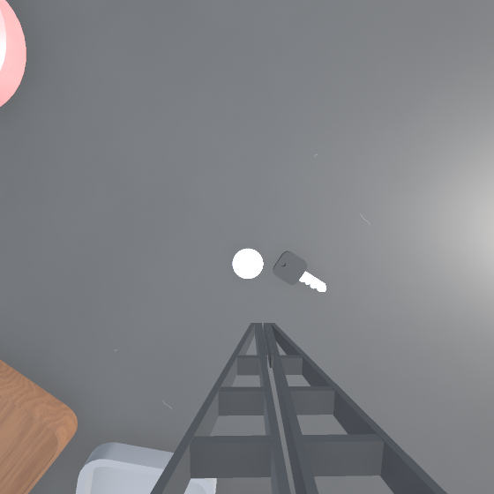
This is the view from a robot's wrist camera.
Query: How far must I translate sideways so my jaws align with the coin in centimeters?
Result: Left 0.3 centimeters.
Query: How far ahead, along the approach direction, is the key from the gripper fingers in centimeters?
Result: 10.1 centimeters.
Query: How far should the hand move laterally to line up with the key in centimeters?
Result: Right 3.3 centimeters.
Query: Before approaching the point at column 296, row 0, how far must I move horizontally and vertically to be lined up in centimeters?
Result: Right 3.0 centimeters / up 18.1 centimeters.
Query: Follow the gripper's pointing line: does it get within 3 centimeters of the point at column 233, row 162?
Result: Nope.
